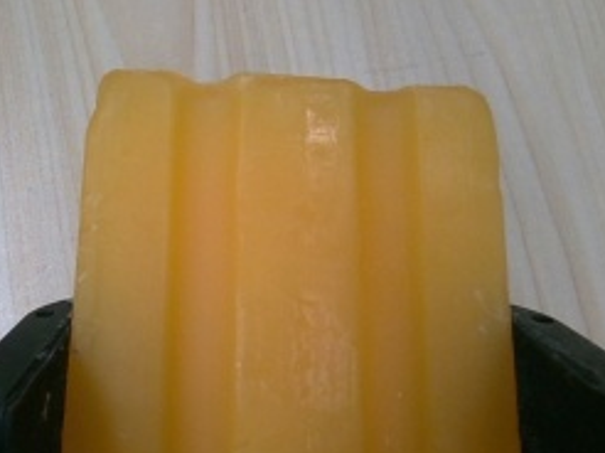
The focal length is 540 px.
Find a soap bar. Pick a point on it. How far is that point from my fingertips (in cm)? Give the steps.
Where the fingertips would meet: at (272, 321), depth ≈ 11.2 cm
Soap bar: at (293, 449), depth ≈ 7.3 cm
Ahead = object depth - fingertip depth = 7.3 - 11.2 = -3.9 cm
Right of the fingertips ≈ 0.0 cm
Down from the fingertips ≈ 1.5 cm
Total distance = √(ahead² + right² + down²) = √((-3.9)² + 0.0² + 1.5²) = 4.2 cm
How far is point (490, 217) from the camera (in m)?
0.08
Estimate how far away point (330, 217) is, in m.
0.08
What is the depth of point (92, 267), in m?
0.08
